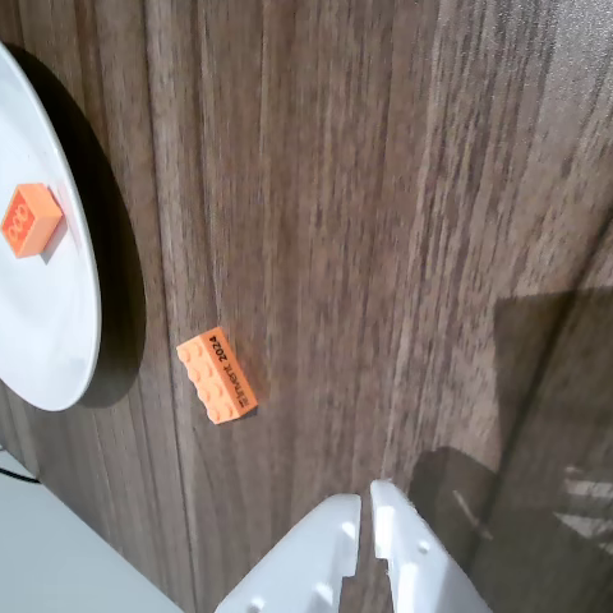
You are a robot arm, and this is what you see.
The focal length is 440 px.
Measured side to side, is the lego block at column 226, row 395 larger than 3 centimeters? no
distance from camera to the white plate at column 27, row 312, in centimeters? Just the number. 26.2
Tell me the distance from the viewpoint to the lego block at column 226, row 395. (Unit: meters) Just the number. 0.169
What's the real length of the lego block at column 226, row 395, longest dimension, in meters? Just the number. 0.035
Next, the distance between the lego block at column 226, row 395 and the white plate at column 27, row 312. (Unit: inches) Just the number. 6.6
